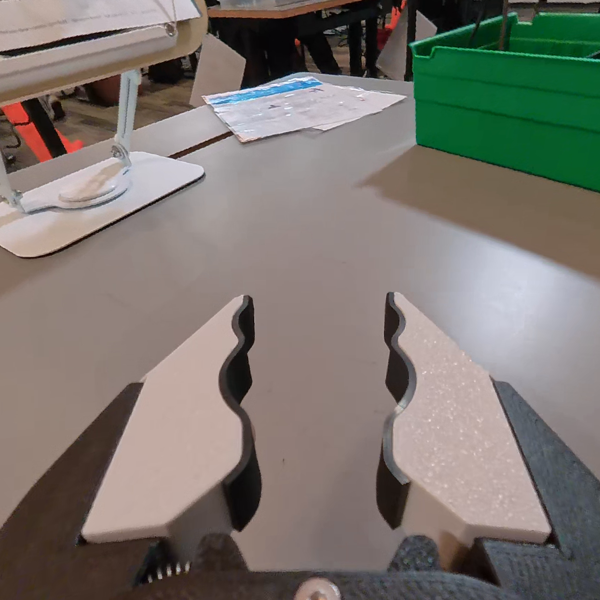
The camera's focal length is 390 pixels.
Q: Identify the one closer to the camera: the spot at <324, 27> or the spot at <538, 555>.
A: the spot at <538, 555>
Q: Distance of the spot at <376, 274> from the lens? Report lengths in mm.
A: 304 mm
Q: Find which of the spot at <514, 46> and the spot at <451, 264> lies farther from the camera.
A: the spot at <514, 46>
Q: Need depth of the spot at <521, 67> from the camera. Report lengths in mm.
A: 359 mm
